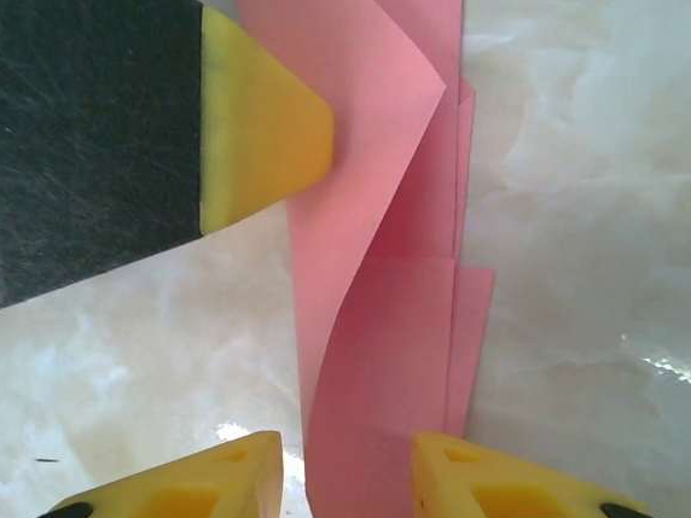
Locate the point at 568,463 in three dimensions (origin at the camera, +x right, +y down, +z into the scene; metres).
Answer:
(0.048, 0.044, 0.099)

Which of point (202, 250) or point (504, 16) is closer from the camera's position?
point (504, 16)

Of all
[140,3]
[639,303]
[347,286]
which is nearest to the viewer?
[140,3]

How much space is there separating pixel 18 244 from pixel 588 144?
0.107 m

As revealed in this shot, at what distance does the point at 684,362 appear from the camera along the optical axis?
3.69 inches

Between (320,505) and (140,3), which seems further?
(320,505)

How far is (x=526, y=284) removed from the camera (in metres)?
0.105

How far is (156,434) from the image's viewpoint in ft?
0.451

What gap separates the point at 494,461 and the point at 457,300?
1.67 inches

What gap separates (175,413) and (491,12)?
0.134 meters

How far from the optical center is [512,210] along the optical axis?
0.353 feet

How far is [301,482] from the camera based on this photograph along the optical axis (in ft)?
0.395

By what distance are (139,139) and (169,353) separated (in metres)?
0.089

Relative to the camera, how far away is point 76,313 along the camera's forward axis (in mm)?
152

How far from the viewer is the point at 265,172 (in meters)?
0.079

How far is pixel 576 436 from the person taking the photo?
0.099 metres

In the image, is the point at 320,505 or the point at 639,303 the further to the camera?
the point at 320,505

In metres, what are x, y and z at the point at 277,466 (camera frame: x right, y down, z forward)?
(-0.013, 0.039, 0.088)

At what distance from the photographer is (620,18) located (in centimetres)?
10.4

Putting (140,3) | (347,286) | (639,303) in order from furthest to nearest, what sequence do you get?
(347,286)
(639,303)
(140,3)

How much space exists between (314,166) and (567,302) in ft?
0.201

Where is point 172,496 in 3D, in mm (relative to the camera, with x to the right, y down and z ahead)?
(-26, 36, 70)
